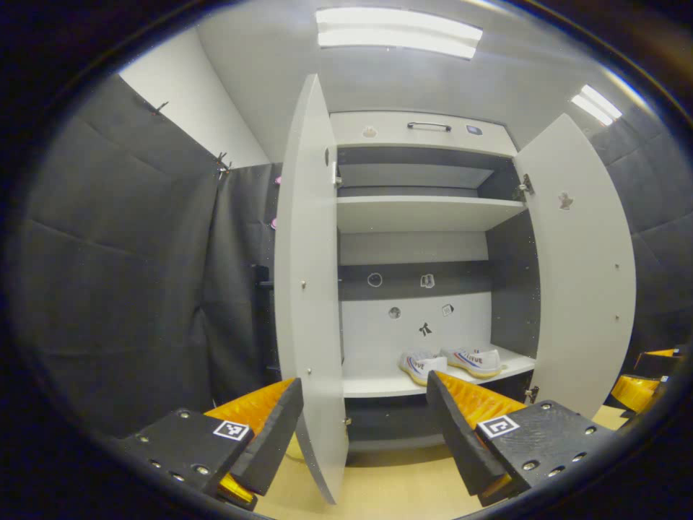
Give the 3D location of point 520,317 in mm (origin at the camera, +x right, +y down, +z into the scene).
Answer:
(507, 190, 515)

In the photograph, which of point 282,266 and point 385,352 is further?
point 385,352

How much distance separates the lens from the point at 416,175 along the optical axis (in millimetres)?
684

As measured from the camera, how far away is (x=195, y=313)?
87.7 cm

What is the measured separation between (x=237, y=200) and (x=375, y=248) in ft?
2.550

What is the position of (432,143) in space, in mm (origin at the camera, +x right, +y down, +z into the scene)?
(216, -343, 496)

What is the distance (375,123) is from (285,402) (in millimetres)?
665

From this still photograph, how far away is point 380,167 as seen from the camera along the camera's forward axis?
2.102ft

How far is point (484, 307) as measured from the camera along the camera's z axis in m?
0.700

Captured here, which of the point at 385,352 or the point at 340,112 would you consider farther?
the point at 385,352

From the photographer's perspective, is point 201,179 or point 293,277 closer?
point 293,277

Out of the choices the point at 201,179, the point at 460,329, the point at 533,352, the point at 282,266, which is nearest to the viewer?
the point at 282,266

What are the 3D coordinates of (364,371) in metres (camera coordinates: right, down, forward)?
(0.047, 0.361, 0.587)

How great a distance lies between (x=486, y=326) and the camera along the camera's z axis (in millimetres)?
687

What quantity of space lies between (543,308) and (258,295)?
1.035 m

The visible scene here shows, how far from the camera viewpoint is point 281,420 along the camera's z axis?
0.303 ft

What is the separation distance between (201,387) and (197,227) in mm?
859

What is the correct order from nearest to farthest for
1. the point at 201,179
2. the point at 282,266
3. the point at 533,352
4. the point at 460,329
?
the point at 282,266 → the point at 533,352 → the point at 460,329 → the point at 201,179

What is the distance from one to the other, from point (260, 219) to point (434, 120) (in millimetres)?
874

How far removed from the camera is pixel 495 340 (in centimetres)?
63.9

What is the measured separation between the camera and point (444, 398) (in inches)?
3.88

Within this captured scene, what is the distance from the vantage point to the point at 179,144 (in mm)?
747

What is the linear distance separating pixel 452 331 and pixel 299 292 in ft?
2.262
